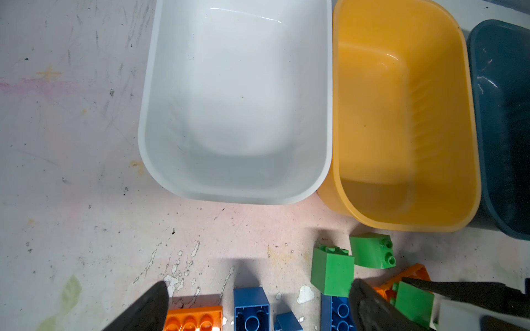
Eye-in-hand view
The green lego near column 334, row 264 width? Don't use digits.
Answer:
Forty-three millimetres.
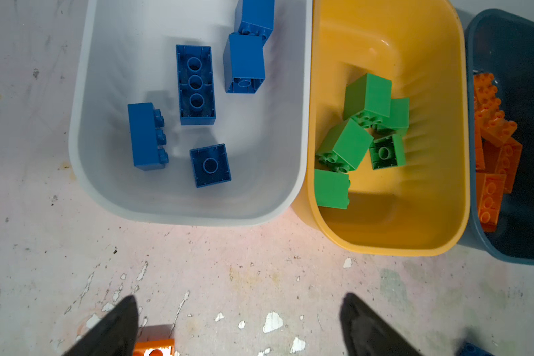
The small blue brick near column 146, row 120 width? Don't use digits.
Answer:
Twenty-six millimetres.
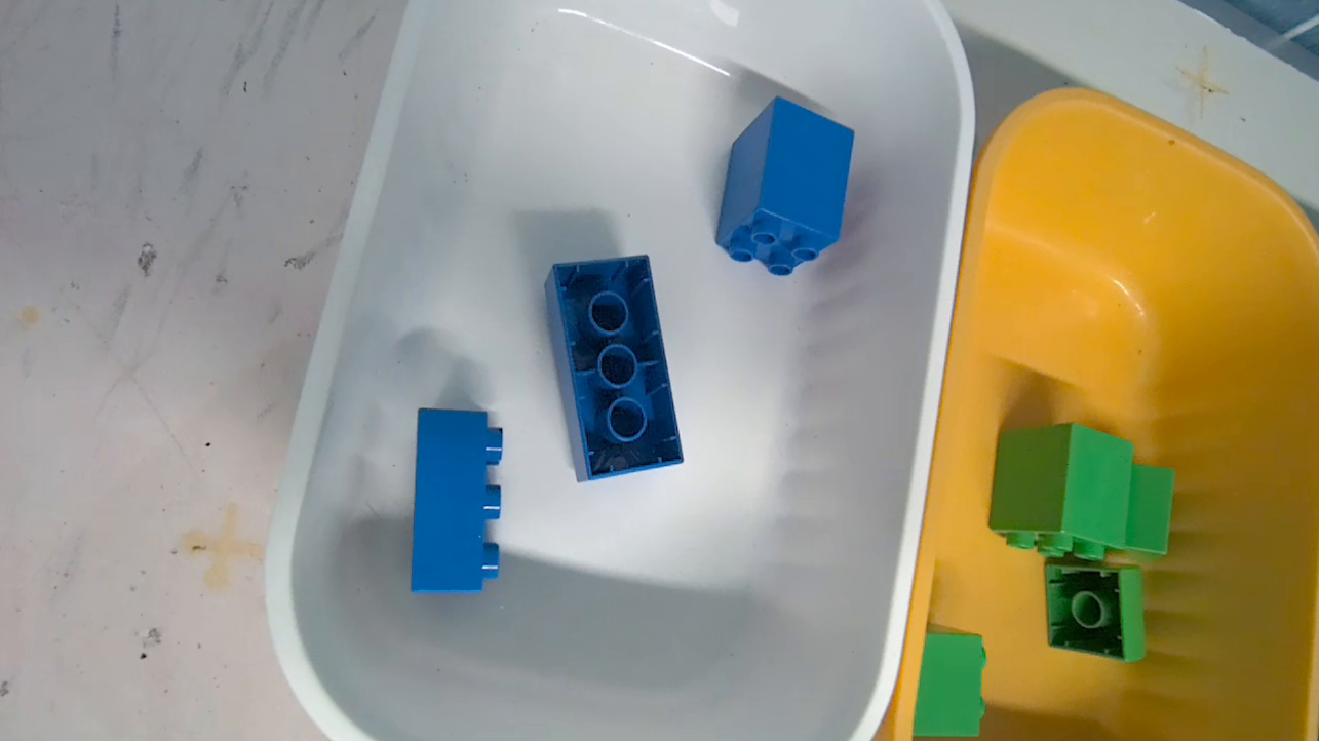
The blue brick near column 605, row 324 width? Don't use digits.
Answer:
Thirty-five millimetres.
